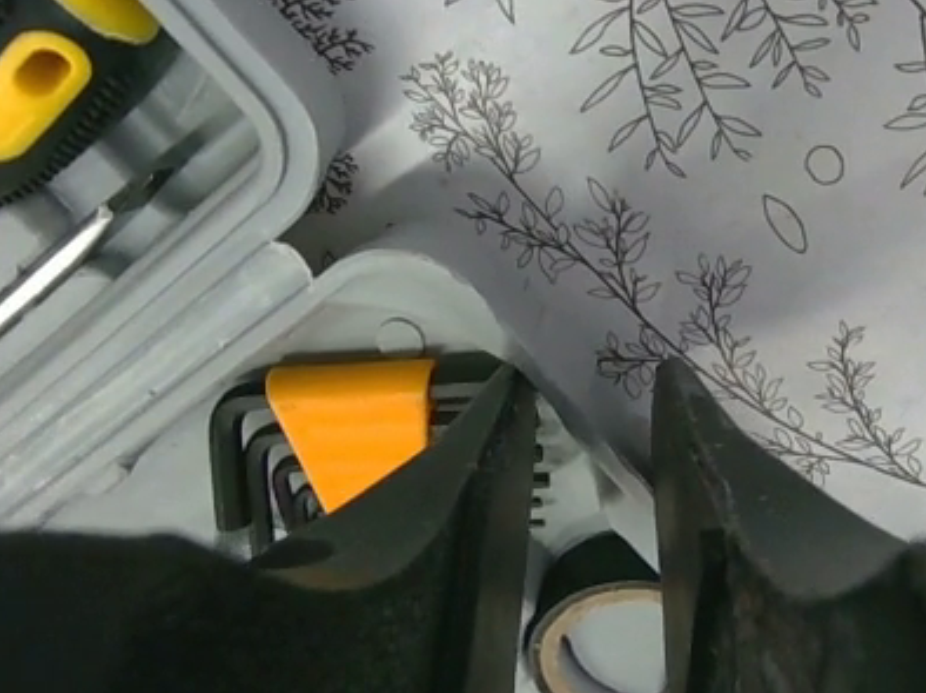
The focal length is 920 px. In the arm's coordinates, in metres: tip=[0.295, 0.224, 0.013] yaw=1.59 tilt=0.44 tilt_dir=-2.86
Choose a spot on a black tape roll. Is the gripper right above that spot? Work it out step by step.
Black tape roll: at (598, 576)
Spot straight below the gripper: (600, 345)
Offset right in the picture ≈ 0.001 m
Offset up in the picture ≈ -0.038 m
Picture right, in the arm's axes = (cos(yaw), sin(yaw)) = (cos(1.59), sin(1.59)) = (-0.019, 1.000)
Picture up, in the arm's axes = (-sin(yaw), cos(yaw)) = (-1.000, -0.019)
Move = offset right × picture right + offset up × picture up = 0.001 × (-0.019, 1.000) + (-0.038) × (-1.000, -0.019) = (0.038, 0.002) m
Goal = tip + move = (0.295, 0.224) + (0.038, 0.002) = (0.333, 0.226) m
Length of the move = √(0.038² + 0.002²) = 0.038 m
Lined up (within 0.02 m)? 0.038 ≥ 0.02, so no
